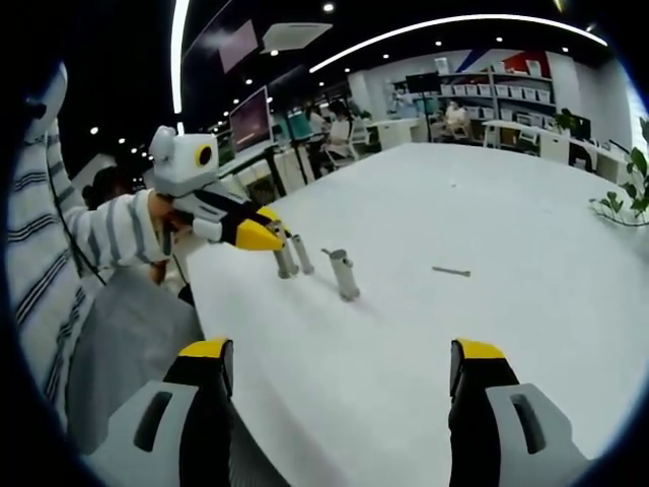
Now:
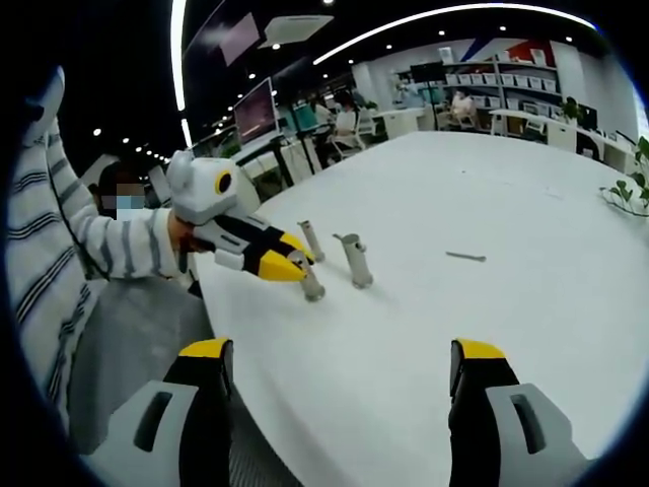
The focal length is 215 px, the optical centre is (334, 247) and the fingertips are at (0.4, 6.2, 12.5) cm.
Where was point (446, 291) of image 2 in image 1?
[432, 304]
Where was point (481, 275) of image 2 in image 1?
[469, 287]
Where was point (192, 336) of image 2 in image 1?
[185, 341]
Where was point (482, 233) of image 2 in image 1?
[471, 245]
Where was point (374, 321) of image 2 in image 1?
[361, 332]
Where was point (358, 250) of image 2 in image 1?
[345, 265]
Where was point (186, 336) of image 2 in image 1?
[178, 341]
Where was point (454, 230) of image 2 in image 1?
[442, 244]
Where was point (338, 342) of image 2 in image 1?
[326, 352]
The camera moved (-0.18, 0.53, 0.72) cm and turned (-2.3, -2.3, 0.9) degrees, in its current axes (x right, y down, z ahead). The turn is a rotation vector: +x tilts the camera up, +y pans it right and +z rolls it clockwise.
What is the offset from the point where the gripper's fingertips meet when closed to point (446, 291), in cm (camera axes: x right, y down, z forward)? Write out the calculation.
Same point in image 1: (432, 304)
Lens distortion: too large to triangulate
Depth by eye: about 20.4 cm
Right of the camera: about 11.8 cm
Down from the camera: about 4.7 cm
From the fingertips = (right, down, depth) - fingertips = (11.8, 4.7, 20.4) - (0.4, 6.2, 12.5) = (11.4, -1.5, 7.9) cm
Between the fingers? no
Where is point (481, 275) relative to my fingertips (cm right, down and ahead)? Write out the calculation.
Same point in image 1: (469, 287)
Lens distortion: too large to triangulate
Depth by eye: about 20.2 cm
Right of the camera: about 16.6 cm
Down from the camera: about 3.2 cm
From the fingertips = (right, down, depth) - fingertips = (16.6, 3.2, 20.2) - (0.4, 6.2, 12.5) = (16.2, -3.0, 7.7) cm
Between the fingers? no
